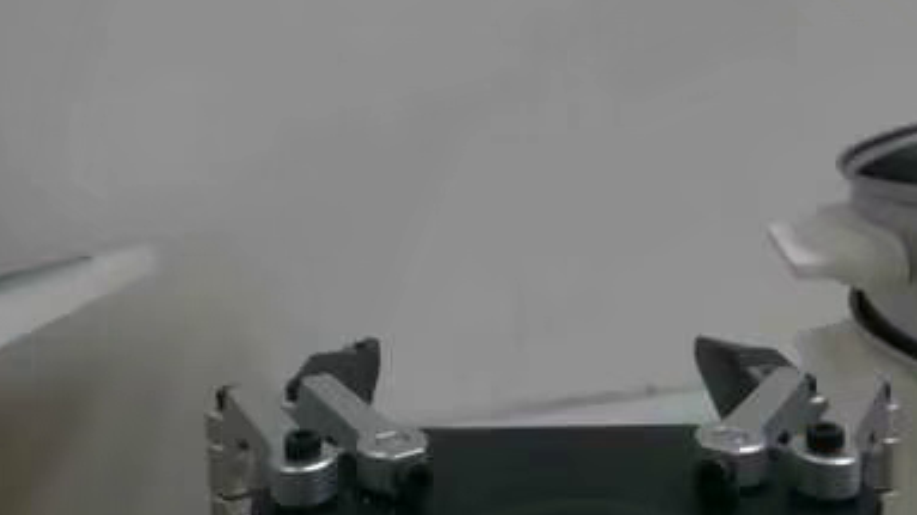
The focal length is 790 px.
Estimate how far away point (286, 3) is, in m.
0.689
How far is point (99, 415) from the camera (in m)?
0.759
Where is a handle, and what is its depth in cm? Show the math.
Location: (834, 245)
Edges: (774, 245), (903, 245)
Span in the image = 903 - 774 = 129 px
Physical span ≈ 5.4 cm
Depth = focal length · physical span / span in the image = 790 · 5.4 / 129 = 33.1 cm
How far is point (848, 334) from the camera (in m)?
0.379
